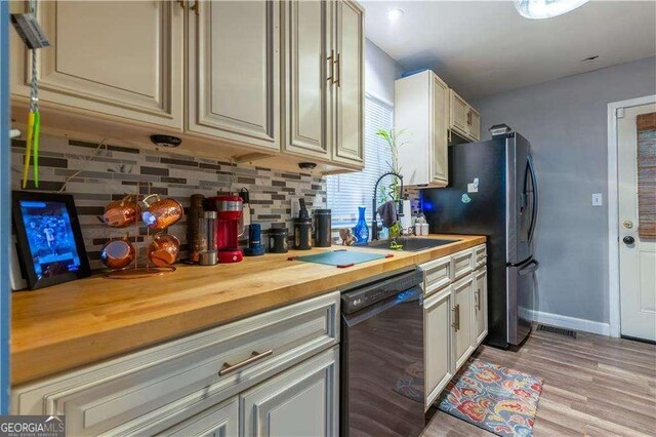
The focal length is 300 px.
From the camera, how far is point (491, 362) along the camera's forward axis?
227cm

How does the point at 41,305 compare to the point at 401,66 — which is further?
the point at 401,66

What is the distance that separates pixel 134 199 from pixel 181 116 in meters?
0.35

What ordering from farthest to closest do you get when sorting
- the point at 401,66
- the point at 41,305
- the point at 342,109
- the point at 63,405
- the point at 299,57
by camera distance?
1. the point at 401,66
2. the point at 342,109
3. the point at 299,57
4. the point at 41,305
5. the point at 63,405

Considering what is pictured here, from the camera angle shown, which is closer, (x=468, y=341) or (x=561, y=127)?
(x=468, y=341)

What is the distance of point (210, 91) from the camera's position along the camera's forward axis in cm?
105

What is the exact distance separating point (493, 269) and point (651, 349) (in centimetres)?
148

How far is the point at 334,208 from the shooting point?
2088 mm

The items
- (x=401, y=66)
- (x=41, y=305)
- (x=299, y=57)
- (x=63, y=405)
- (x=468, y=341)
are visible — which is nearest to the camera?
(x=63, y=405)

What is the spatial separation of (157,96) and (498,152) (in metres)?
2.52

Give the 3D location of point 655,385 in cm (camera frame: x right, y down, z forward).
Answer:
(217, 110, 196)

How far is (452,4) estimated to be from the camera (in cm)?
191

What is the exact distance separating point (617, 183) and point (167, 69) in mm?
3674

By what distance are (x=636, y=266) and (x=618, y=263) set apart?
0.11 meters

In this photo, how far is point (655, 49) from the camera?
250 centimetres

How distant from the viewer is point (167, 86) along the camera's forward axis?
3.09 ft

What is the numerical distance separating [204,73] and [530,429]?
2265 mm

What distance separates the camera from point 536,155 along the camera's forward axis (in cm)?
318

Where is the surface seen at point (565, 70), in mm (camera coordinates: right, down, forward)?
(2285, -1427, 2854)

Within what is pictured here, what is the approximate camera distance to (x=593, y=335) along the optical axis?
9.23 ft

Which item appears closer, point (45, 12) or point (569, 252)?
point (45, 12)

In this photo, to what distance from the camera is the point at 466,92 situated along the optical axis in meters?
3.38

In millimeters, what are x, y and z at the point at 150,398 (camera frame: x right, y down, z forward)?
(-356, 361, 594)
